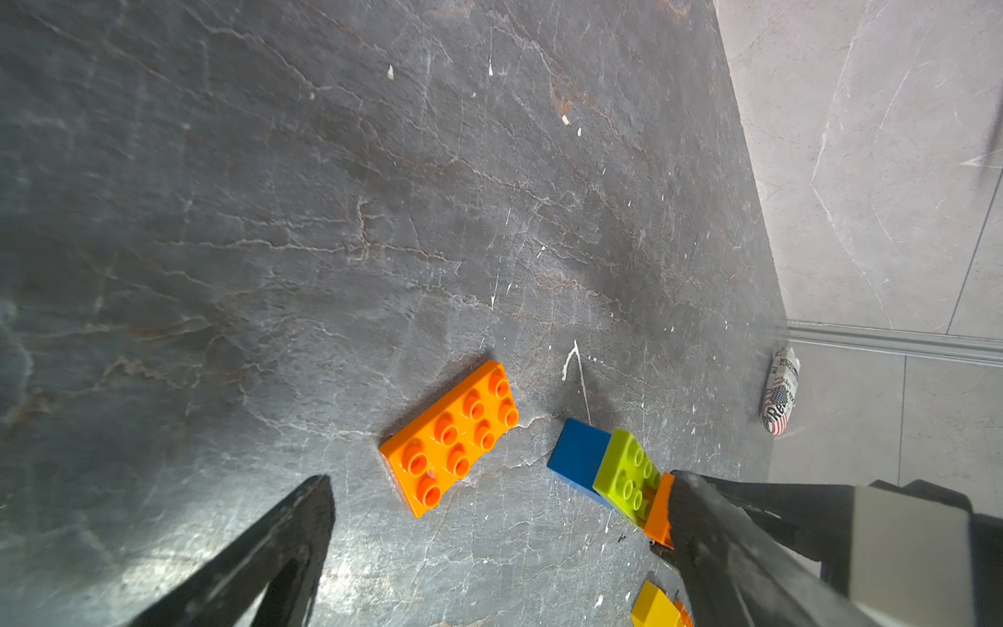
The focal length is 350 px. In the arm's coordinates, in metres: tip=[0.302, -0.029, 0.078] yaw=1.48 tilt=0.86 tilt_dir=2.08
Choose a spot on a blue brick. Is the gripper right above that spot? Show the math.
Blue brick: pixel (583, 442)
Where the gripper would land: (394, 432)
Error right in the image ≈ 0.115 m
Error up in the image ≈ -0.034 m
Image right, in the arm's axes = (cos(yaw), sin(yaw)) = (cos(1.48), sin(1.48)) = (0.091, 0.996)
Image up, in the arm's axes = (-sin(yaw), cos(yaw)) = (-0.996, 0.091)
Move = error right · image right + error up · image up = 0.115 · (0.091, 0.996) + (-0.034) · (-0.996, 0.091) = (0.044, 0.111) m
Target = tip + move = (0.302, -0.029) + (0.044, 0.111) = (0.346, 0.082) m
Distance to move = √(0.044² + 0.111²) = 0.119 m
Lined up (within 0.02 m)? 0.119 ≥ 0.02, so no
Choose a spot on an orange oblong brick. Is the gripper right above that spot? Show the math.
Orange oblong brick: pixel (433, 451)
Where the gripper would land: (394, 432)
Error right in the image ≈ 0.015 m
Error up in the image ≈ -0.011 m
Image right, in the arm's axes = (cos(yaw), sin(yaw)) = (cos(1.48), sin(1.48)) = (0.091, 0.996)
Image up, in the arm's axes = (-sin(yaw), cos(yaw)) = (-0.996, 0.091)
Move = error right · image right + error up · image up = 0.015 · (0.091, 0.996) + (-0.011) · (-0.996, 0.091) = (0.012, 0.014) m
Target = tip + move = (0.302, -0.029) + (0.012, 0.014) = (0.314, -0.015) m
Distance to move = √(0.012² + 0.014²) = 0.018 m
Lined up (within 0.02 m)? 0.018 < 0.02, so yes
